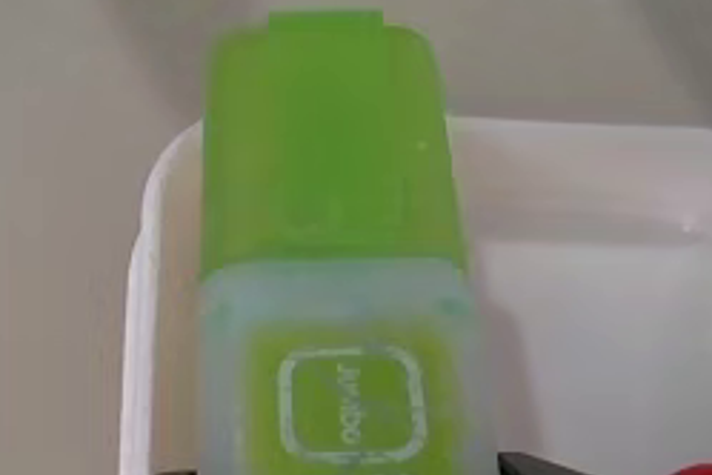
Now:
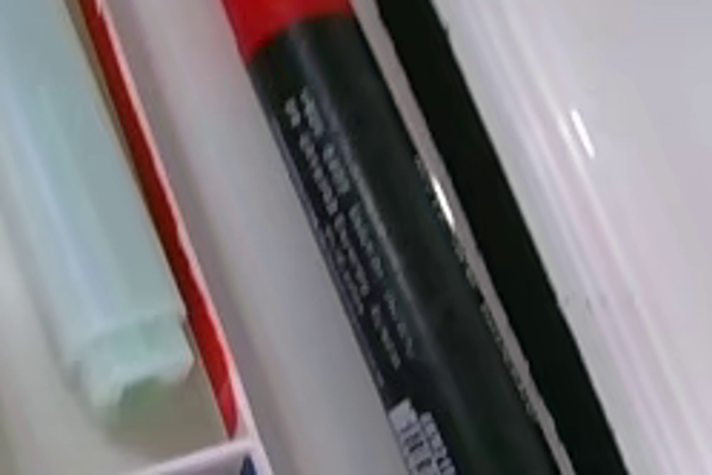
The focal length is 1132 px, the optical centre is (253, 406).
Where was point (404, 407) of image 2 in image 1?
out of view
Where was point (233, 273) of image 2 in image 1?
out of view
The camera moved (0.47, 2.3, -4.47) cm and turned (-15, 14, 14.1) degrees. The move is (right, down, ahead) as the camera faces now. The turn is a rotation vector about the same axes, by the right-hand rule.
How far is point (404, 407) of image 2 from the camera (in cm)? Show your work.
Match in image 1: out of view, so can't triangulate
Depth by eye ~ 14.3 cm
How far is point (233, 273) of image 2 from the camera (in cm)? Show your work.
Match in image 1: out of view, so can't triangulate
Depth by eye ~ 15.5 cm
